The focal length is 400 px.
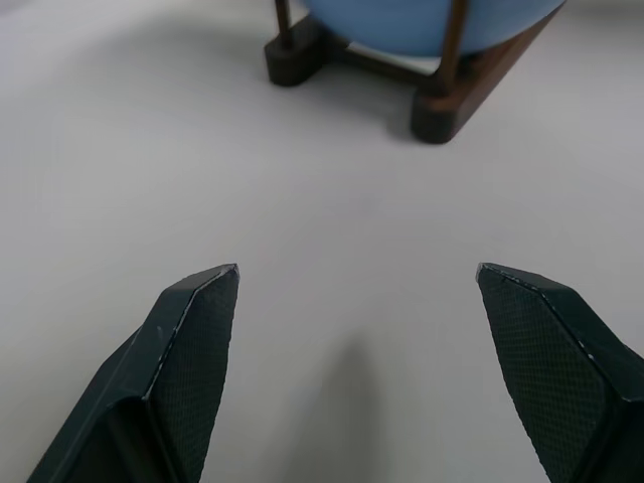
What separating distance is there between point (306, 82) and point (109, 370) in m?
0.210

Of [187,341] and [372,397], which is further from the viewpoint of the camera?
[372,397]

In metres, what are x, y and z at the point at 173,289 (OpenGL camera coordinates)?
(-0.029, -0.009, -0.077)

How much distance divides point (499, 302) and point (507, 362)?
14mm

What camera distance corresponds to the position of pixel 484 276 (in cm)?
10.0

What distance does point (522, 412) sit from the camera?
0.268 feet

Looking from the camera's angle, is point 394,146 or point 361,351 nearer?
point 361,351

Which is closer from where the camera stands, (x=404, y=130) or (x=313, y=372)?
(x=313, y=372)

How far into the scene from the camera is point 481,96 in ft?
0.675

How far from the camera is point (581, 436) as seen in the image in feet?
0.207

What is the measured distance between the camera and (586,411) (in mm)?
62

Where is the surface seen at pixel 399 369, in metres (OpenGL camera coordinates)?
(0.025, -0.040, -0.126)

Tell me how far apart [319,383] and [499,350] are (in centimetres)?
5.8

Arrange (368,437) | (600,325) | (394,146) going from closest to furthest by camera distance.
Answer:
(600,325) < (368,437) < (394,146)

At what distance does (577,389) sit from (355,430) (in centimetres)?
7.0

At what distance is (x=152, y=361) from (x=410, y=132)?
0.174 metres

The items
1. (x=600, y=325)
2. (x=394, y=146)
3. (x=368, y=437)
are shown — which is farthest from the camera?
(x=394, y=146)

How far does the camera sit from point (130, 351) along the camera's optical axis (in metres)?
0.063

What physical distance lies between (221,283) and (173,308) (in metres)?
0.020

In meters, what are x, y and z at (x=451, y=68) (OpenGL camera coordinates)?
(0.057, 0.077, -0.175)

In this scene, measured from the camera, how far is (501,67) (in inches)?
8.47

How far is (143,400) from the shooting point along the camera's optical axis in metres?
0.056

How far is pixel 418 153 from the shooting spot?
0.192 metres
